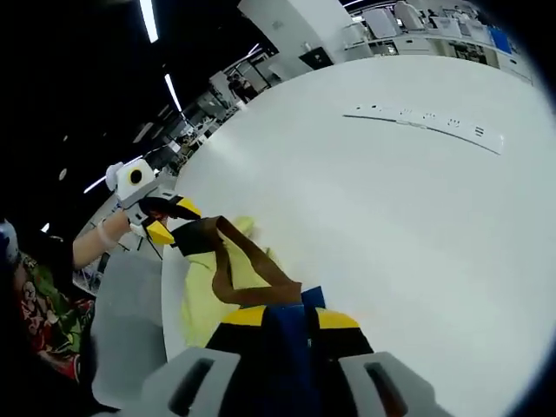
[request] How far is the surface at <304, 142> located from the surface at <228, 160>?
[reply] The distance is about 0.320 metres.
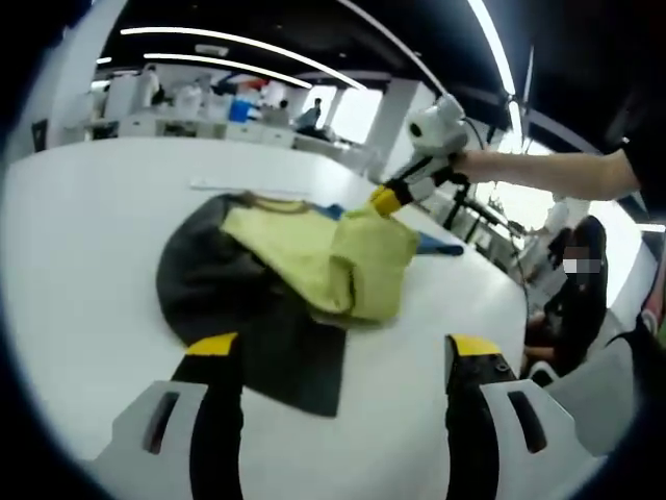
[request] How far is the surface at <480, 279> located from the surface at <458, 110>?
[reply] The distance is about 0.387 metres.
